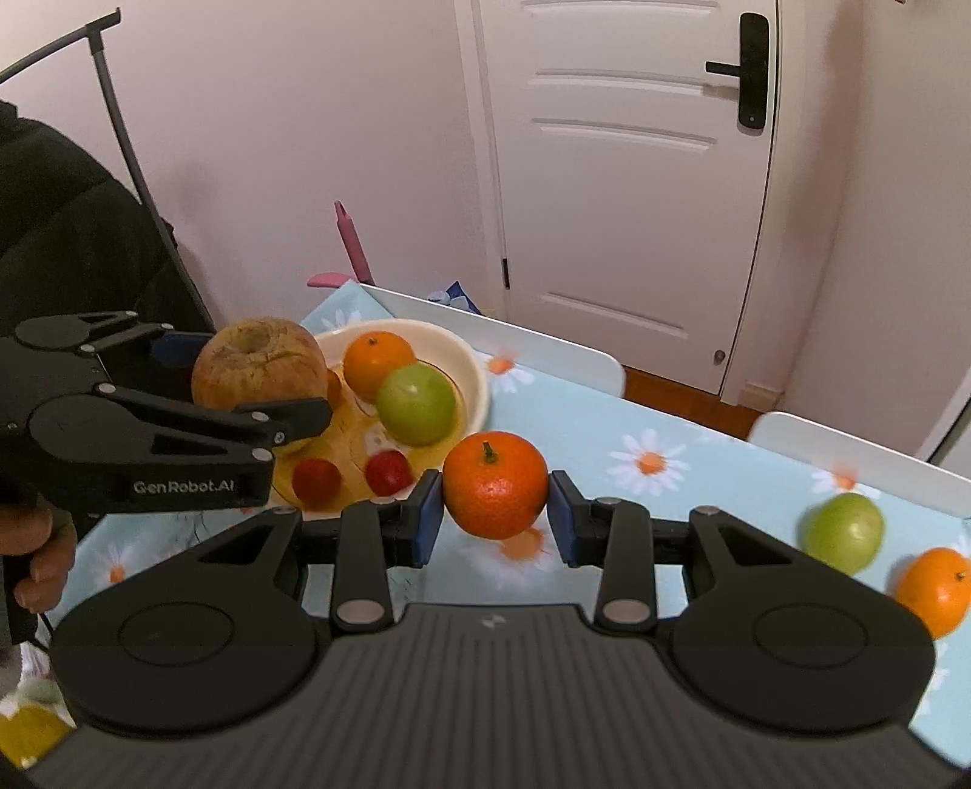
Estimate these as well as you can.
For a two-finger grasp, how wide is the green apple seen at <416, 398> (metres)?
I'd estimate 0.051 m.
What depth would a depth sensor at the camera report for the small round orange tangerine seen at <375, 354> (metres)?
0.327 m, roughly.
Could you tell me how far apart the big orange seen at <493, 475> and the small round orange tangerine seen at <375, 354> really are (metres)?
approx 0.223 m
